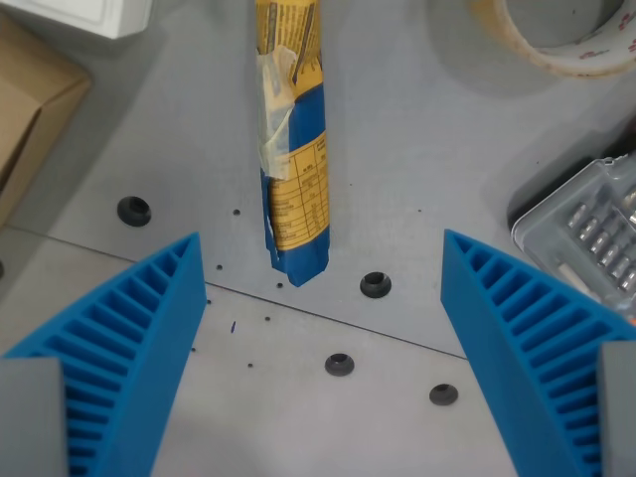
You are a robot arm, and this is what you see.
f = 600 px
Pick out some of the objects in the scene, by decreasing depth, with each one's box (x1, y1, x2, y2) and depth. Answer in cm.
- clear plastic case: [512, 156, 636, 321]; 30.9 cm
- blue and yellow packet: [256, 0, 330, 286]; 27.2 cm
- tape roll: [471, 0, 636, 78]; 25.8 cm
- brown cardboard box: [0, 12, 90, 226]; 24.7 cm

